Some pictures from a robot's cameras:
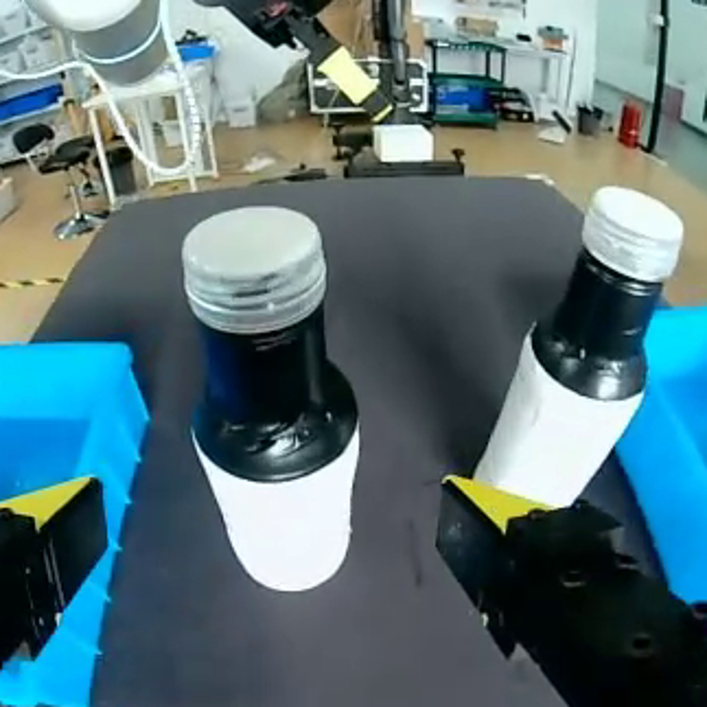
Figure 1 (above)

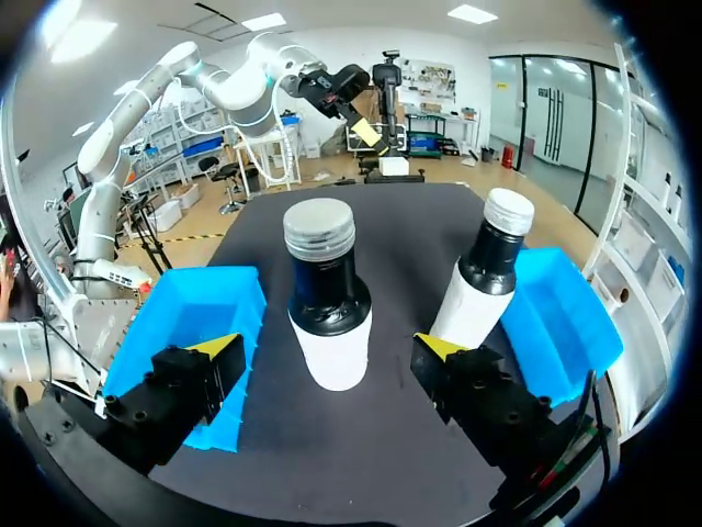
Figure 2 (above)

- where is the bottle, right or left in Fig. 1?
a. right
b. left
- a
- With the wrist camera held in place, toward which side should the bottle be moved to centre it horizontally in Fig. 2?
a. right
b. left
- b
